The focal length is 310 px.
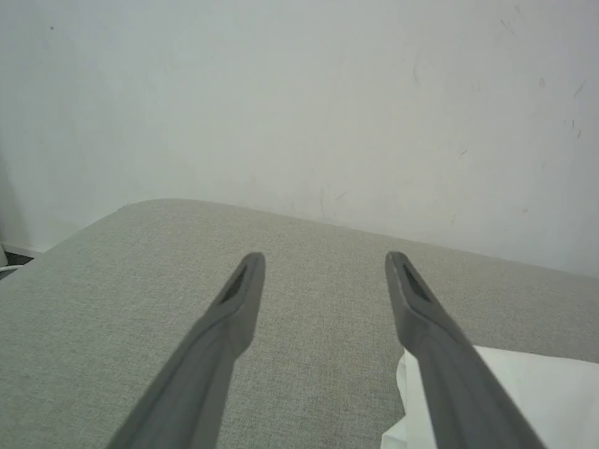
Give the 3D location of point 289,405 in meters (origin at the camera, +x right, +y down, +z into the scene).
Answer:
(-0.007, 0.127, 0.218)

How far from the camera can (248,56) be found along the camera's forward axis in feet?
1.663

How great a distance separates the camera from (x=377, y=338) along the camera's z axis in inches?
10.70

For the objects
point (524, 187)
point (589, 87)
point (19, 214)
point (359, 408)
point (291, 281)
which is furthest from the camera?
point (19, 214)

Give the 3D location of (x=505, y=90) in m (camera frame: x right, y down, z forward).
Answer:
(0.324, -0.214, 0.442)

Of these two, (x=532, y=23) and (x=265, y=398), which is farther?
(x=532, y=23)

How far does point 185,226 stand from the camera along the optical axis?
436 millimetres

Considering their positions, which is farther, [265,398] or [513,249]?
[513,249]

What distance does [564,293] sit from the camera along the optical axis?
35.1 cm

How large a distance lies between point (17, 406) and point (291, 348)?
7.18 inches

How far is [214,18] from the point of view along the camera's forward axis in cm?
48.9

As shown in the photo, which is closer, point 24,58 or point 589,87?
point 589,87

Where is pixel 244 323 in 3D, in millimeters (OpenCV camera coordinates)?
(-15, 27, 86)

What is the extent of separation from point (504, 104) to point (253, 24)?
421 mm

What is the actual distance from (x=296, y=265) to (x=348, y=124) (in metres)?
0.288

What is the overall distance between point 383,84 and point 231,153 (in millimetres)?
305

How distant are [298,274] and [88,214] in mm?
639

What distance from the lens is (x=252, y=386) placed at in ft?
0.755

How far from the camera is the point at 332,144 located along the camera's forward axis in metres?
0.548

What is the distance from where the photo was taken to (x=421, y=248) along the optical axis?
0.430m

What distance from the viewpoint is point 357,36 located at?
456 millimetres

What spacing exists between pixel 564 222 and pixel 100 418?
0.714 metres

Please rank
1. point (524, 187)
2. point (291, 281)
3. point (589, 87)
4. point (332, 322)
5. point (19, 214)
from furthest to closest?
point (19, 214), point (524, 187), point (589, 87), point (291, 281), point (332, 322)
